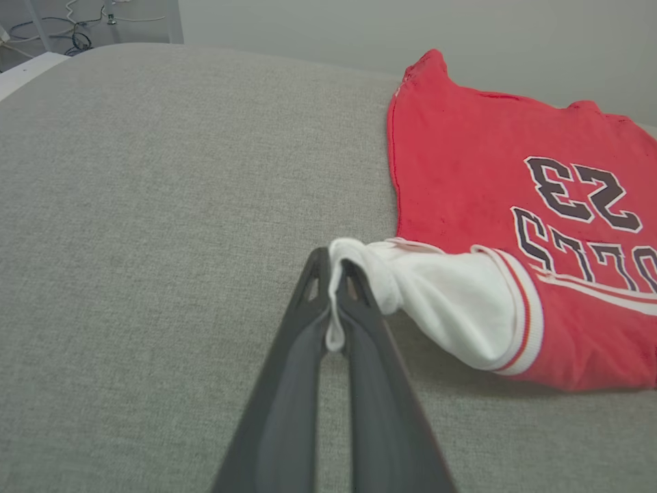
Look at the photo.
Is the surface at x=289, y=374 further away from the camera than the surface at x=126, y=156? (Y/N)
N
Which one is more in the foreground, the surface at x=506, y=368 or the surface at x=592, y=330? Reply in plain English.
From the camera's viewpoint, the closer of the surface at x=506, y=368 and the surface at x=592, y=330 is the surface at x=506, y=368.
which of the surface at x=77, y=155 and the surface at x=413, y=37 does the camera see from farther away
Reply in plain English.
Between the surface at x=77, y=155 and the surface at x=413, y=37, the one lying at greater depth is the surface at x=413, y=37.
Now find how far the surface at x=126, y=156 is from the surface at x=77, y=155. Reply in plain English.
The distance from the surface at x=77, y=155 to the surface at x=126, y=156 is 3.7 centimetres.
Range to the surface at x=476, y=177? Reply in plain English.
The surface at x=476, y=177 lies at roughly 27.0 centimetres from the camera.
